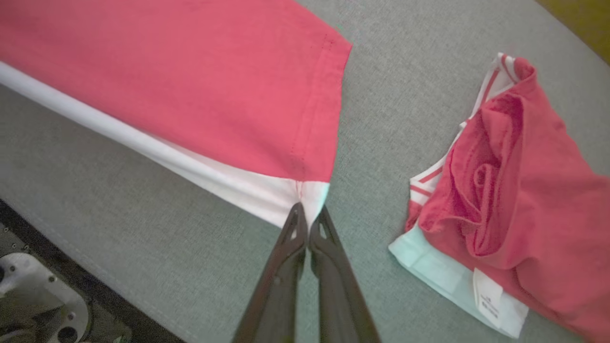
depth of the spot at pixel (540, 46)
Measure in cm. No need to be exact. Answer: 23 cm
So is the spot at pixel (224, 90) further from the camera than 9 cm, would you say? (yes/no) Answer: yes
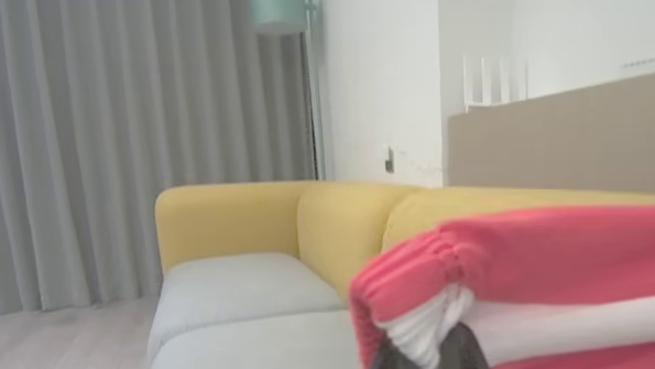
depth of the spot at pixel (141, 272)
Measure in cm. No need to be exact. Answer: 348 cm
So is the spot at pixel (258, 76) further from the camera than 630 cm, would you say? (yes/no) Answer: no
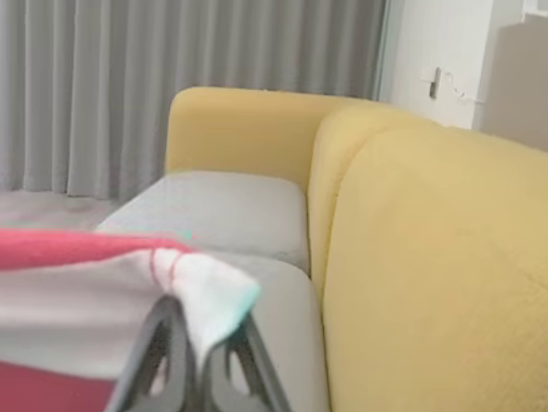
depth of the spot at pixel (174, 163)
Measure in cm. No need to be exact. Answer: 282 cm
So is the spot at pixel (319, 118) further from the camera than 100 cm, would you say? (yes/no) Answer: yes
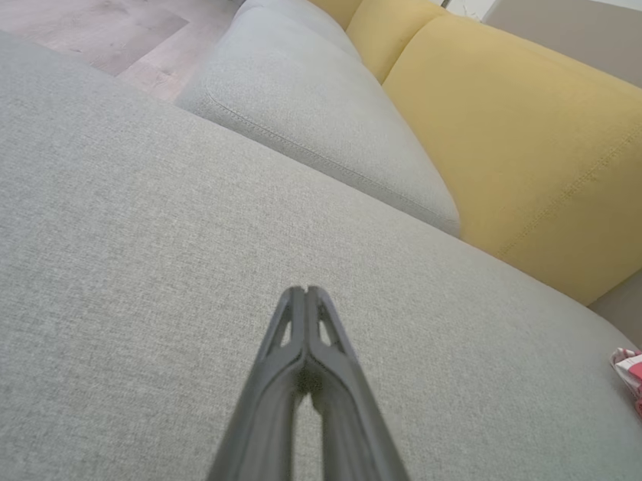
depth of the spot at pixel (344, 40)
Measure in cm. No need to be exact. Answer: 189 cm
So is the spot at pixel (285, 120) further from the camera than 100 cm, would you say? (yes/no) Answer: no
